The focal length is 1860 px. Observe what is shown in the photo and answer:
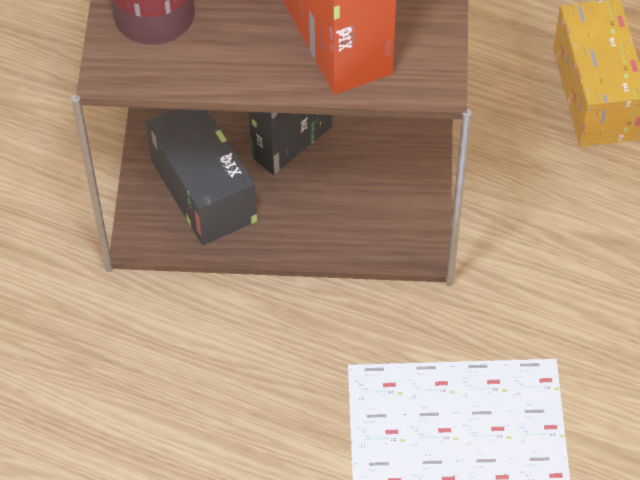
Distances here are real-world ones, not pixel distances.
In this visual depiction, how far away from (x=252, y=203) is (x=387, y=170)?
0.161 meters

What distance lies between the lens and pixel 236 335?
1887 mm

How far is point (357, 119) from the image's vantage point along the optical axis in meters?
2.018

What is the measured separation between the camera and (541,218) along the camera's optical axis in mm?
1960

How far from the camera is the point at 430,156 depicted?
199.1 cm

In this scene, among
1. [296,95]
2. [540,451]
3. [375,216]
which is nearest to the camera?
[296,95]

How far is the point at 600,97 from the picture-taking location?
76.67 inches

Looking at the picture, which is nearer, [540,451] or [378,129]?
[540,451]

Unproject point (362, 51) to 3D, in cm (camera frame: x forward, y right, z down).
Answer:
(164.3, 3.8, -16.7)

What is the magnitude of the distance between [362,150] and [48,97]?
0.355m

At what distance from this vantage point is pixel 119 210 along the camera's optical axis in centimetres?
195.6

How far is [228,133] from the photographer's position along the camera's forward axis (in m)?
2.009

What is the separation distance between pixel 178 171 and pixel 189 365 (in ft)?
0.651

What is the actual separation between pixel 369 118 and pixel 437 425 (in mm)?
372

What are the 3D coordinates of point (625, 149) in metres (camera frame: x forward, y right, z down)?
(2.007, 0.330, -0.098)

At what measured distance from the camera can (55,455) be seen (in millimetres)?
1816

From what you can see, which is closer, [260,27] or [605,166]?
[260,27]
